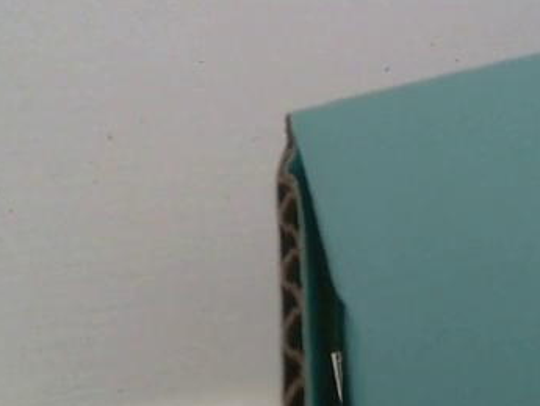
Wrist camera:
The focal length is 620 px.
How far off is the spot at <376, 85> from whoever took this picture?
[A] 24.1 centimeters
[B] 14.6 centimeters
B
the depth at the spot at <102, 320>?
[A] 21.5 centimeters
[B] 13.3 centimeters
B
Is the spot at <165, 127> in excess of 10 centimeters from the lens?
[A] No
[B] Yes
B
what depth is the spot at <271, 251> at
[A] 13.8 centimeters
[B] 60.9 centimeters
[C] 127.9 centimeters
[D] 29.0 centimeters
A
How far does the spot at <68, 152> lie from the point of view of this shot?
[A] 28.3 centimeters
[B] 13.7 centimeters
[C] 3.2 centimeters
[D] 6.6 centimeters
B
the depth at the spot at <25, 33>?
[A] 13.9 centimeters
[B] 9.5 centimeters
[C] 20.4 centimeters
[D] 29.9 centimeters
A
